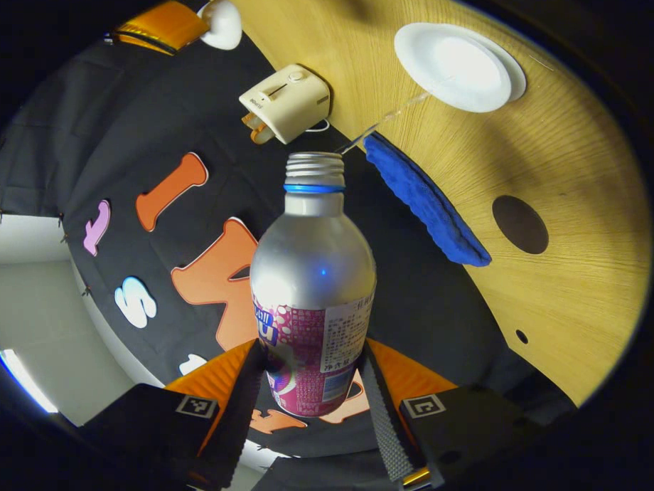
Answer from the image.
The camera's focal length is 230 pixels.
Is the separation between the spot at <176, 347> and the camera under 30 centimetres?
no

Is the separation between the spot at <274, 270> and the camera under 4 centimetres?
no

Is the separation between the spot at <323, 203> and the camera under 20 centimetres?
yes

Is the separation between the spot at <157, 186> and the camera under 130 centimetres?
yes

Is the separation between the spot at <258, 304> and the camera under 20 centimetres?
yes

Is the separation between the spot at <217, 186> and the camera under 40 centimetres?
no

